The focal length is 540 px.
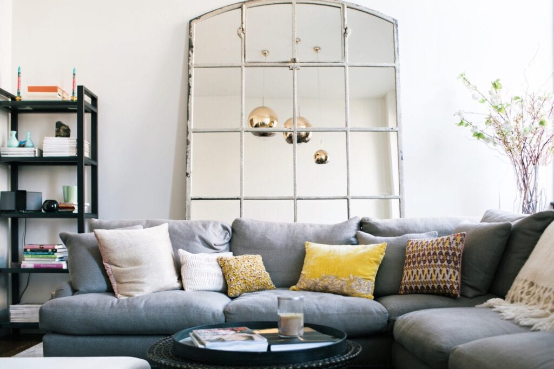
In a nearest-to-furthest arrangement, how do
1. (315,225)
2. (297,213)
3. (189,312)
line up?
1. (189,312)
2. (315,225)
3. (297,213)

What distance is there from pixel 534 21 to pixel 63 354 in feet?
13.6

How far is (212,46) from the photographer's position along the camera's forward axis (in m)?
4.32

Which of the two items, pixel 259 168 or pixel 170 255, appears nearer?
pixel 170 255

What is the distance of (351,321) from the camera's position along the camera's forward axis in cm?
271

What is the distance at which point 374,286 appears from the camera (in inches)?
121

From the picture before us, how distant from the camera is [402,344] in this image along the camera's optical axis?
2514 mm

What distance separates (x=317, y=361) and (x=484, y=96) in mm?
3171

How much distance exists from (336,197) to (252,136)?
802mm

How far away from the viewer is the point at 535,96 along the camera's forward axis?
423 cm

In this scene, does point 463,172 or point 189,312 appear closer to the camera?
point 189,312

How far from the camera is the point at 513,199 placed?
4.26 m

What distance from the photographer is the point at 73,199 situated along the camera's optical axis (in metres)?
4.14

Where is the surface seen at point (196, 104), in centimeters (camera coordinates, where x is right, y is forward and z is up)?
(-63, 426, 63)

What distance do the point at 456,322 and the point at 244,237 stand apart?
1582 millimetres

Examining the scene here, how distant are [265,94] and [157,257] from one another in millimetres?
1710

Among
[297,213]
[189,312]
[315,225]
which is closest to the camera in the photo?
[189,312]

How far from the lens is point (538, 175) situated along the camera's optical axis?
13.3ft

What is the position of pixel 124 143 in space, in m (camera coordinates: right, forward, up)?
(-1.21, 4.31, 0.32)

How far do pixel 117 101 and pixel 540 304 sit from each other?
3359 mm

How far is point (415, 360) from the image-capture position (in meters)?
2.36

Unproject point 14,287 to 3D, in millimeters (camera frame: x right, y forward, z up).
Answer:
(-2025, 4195, -795)
